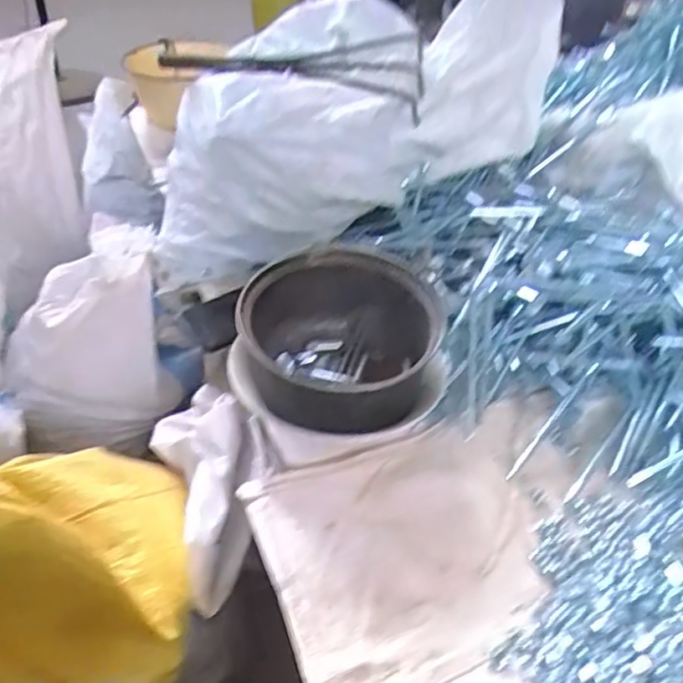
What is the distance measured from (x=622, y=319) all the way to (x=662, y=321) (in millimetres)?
35

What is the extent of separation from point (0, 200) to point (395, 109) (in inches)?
28.31

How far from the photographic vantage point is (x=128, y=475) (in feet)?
2.135

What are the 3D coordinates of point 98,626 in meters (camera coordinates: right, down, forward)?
(-0.198, 0.232, 0.521)

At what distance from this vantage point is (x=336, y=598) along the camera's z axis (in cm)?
45.3

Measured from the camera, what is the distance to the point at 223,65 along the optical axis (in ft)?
2.281

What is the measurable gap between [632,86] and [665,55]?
77 millimetres

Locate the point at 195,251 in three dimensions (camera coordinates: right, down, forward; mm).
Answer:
(-170, -105, 747)

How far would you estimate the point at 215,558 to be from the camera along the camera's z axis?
21.96 inches

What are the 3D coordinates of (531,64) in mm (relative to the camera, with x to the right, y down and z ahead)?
(237, -345, 797)

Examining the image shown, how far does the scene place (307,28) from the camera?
0.748m

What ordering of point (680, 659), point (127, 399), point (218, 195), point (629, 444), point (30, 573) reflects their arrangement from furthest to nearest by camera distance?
point (127, 399) → point (218, 195) → point (629, 444) → point (30, 573) → point (680, 659)

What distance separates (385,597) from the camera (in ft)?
1.496

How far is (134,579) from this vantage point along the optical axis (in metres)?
0.560

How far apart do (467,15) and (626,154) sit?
24.2 centimetres

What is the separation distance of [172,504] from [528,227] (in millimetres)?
464

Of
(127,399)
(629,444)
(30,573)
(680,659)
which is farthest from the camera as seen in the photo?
(127,399)

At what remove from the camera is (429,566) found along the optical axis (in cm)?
47.9

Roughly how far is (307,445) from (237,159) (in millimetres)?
291

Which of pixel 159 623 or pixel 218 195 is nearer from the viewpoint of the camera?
pixel 159 623

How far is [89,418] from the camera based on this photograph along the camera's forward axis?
2.725 feet

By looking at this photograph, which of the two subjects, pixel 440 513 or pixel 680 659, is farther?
pixel 440 513

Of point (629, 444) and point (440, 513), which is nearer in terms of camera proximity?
point (440, 513)
